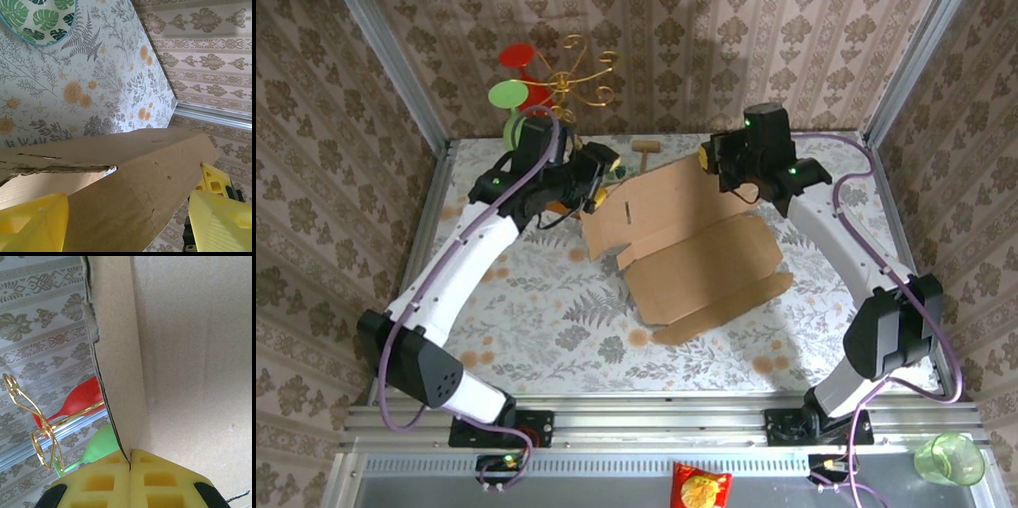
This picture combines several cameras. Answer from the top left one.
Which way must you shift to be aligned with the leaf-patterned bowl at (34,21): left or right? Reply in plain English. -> The leaf-patterned bowl at (34,21) is positioned to the gripper's left.
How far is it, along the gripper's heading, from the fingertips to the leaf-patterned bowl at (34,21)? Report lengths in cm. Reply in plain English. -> Along the gripper's pointing direction, the leaf-patterned bowl at (34,21) lies ahead of the fingertips by 27.7 centimetres.
